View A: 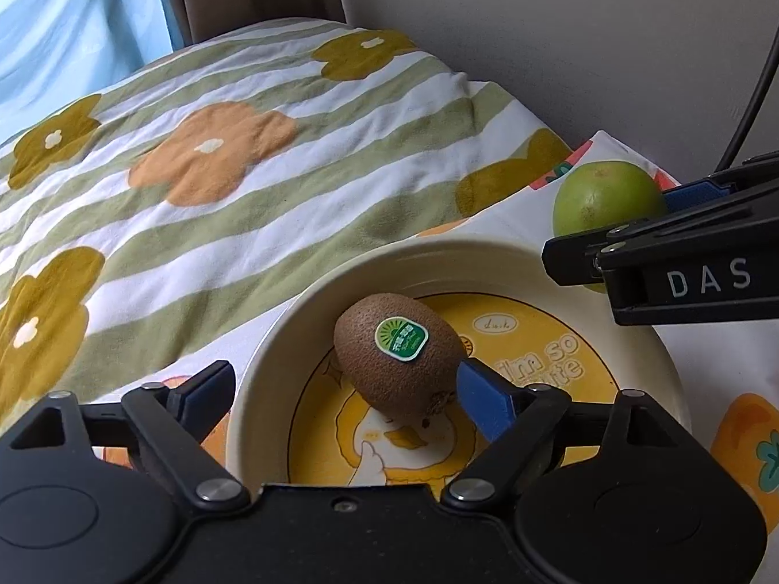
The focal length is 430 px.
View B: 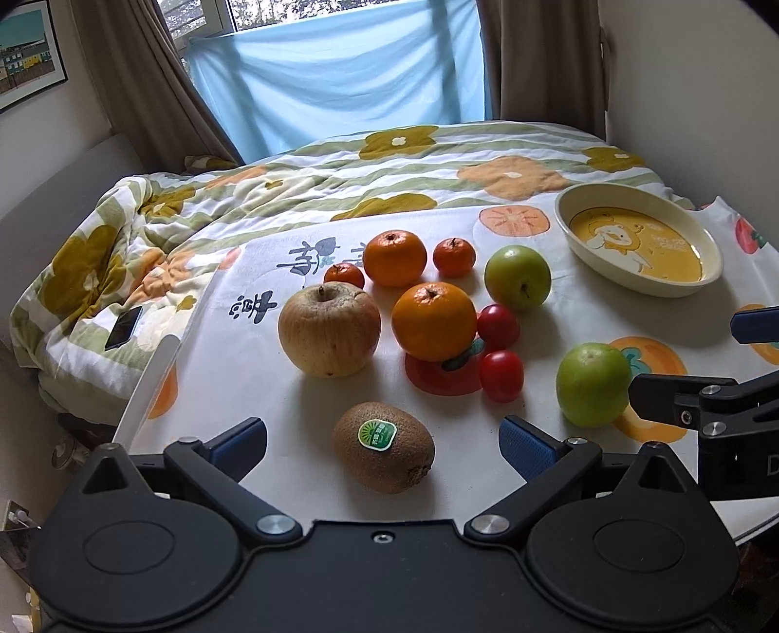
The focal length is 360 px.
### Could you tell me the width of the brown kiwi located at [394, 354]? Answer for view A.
Around 2.3 inches

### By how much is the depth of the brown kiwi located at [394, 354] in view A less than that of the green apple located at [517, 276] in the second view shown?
3.7 inches

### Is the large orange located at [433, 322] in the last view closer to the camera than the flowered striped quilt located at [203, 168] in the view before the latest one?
Yes

